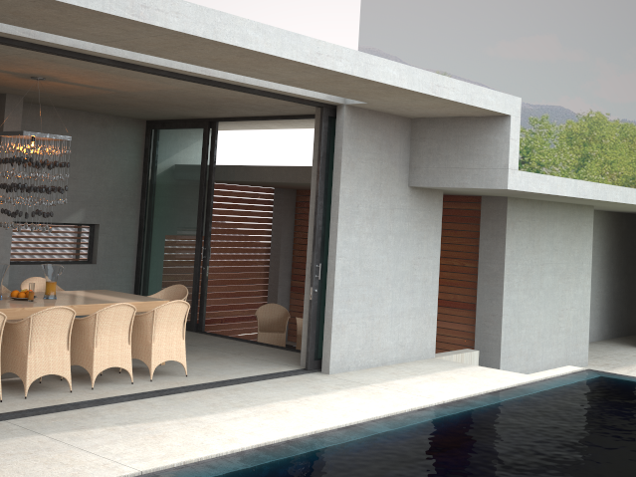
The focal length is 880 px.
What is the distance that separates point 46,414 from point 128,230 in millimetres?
6470

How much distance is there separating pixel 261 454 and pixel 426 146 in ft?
18.4

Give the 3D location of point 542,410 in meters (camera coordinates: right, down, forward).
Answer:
(2.37, 1.80, 9.40)

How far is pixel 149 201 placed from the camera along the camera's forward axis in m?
14.3

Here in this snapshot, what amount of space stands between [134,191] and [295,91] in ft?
17.1

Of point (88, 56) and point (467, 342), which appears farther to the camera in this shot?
point (467, 342)

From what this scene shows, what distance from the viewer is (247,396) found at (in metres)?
9.27

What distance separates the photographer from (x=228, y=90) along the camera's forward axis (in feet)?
32.8

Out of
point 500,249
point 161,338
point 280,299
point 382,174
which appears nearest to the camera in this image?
point 161,338

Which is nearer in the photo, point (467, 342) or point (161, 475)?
point (161, 475)

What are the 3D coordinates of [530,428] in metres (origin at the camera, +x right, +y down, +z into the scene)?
(2.04, 1.80, 8.56)

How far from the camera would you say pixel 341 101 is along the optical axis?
1060 centimetres

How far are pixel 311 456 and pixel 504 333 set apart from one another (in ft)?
24.2

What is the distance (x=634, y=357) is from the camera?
1789 centimetres

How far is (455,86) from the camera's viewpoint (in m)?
9.76

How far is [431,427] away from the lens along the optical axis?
8386 mm

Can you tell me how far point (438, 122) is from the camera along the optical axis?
11.5m

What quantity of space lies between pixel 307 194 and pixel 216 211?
186 centimetres

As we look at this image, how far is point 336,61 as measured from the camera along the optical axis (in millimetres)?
8188

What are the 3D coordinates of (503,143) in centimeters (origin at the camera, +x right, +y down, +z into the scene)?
(230, -117, 1083)

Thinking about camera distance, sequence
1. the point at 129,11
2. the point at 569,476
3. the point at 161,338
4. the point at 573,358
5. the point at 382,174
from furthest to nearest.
1. the point at 573,358
2. the point at 382,174
3. the point at 161,338
4. the point at 569,476
5. the point at 129,11

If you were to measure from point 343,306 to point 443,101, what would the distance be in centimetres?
282

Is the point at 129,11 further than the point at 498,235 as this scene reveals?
No
